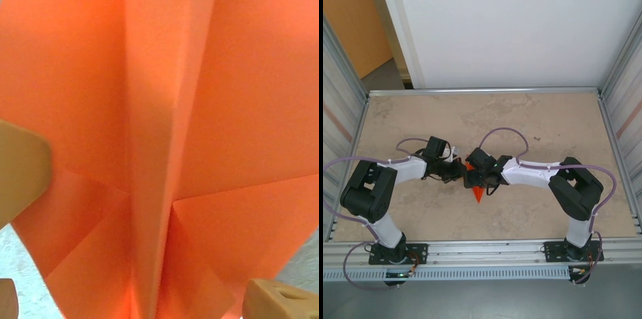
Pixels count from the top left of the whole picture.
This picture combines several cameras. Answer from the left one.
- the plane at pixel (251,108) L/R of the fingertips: Right.
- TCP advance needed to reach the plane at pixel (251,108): 1.0 in.
